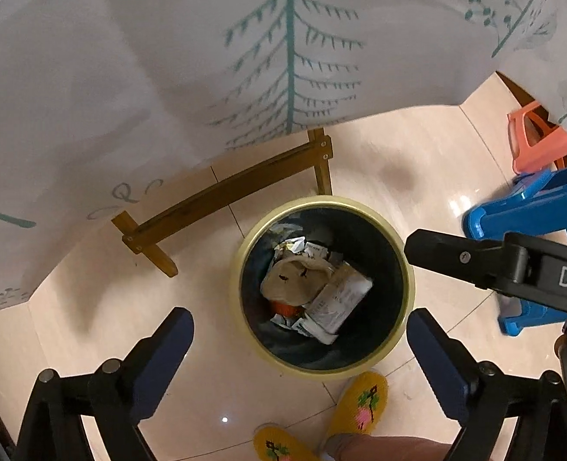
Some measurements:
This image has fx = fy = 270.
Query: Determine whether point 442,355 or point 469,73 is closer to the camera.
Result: point 442,355
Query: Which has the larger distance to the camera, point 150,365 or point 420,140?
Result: point 420,140
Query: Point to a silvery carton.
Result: 339,301
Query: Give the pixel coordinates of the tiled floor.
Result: 406,152
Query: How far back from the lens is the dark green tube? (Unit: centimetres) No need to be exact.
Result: I don't see a dark green tube.
